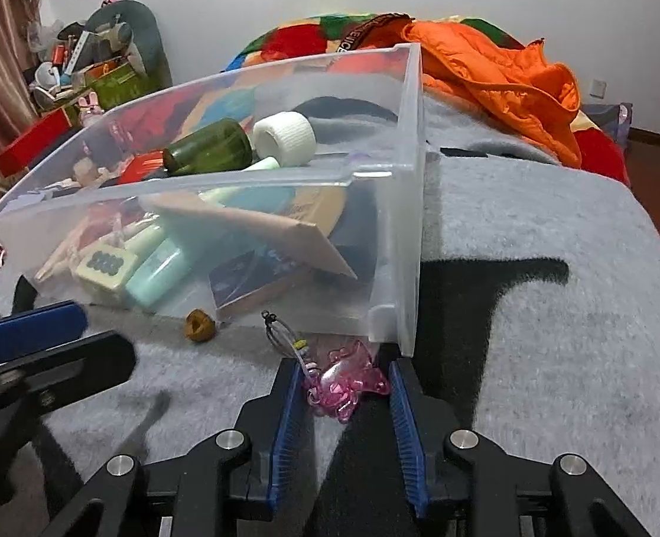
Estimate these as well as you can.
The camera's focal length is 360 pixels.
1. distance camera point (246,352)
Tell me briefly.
The distance between the lens and point (246,352) is 6 in.
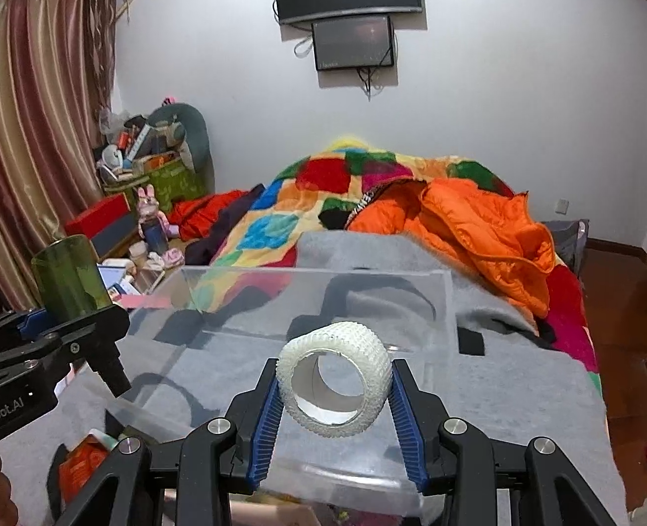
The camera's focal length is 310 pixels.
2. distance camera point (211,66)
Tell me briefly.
The distance between the lens and point (211,66) is 59 in.
